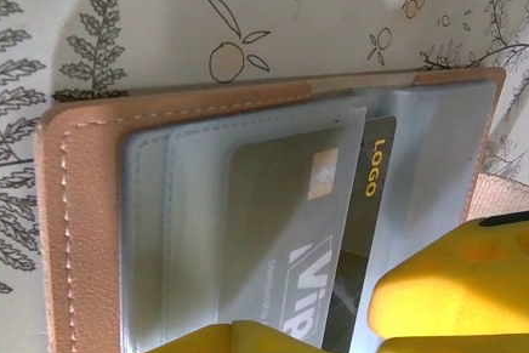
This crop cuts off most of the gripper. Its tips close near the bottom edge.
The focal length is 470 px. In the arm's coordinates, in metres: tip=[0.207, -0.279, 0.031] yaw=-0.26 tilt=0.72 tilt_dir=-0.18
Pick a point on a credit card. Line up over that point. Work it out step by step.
Credit card: at (380, 129)
Where the gripper would land: (203, 322)
Gap right in the picture ≈ 0.058 m
Gap up in the picture ≈ 0.030 m
Picture right, in the arm's axes = (cos(yaw), sin(yaw)) = (cos(-0.26), sin(-0.26)) = (0.966, -0.257)
Picture up, in the arm's axes = (-sin(yaw), cos(yaw)) = (0.257, 0.966)
Move = gap right * picture right + gap up * picture up = 0.058 * (0.966, -0.257) + 0.030 * (0.257, 0.966) = (0.064, 0.014) m
Goal = tip + move = (0.207, -0.279) + (0.064, 0.014) = (0.271, -0.265) m
Distance to move = sqrt(0.064^2 + 0.014^2) = 0.066 m
Lined up before moving (within 0.02 m)? 0.066 >= 0.02, so no
